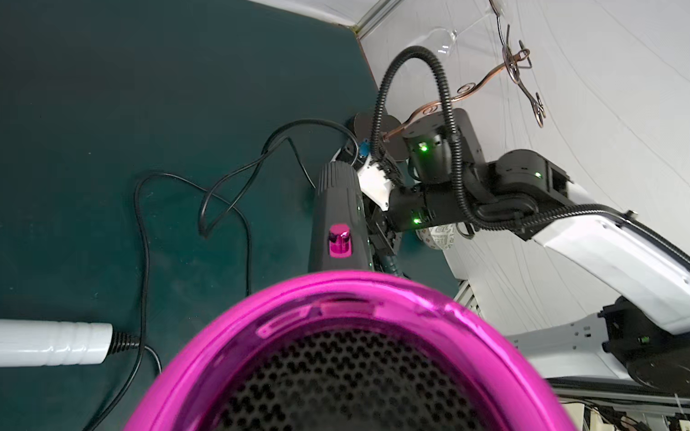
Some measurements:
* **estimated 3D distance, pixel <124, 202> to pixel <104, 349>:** 0.150 metres
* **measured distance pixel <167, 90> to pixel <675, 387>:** 0.710 metres
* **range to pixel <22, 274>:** 0.287 metres
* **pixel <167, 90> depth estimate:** 0.423 metres
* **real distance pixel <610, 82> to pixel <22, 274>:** 0.903 metres
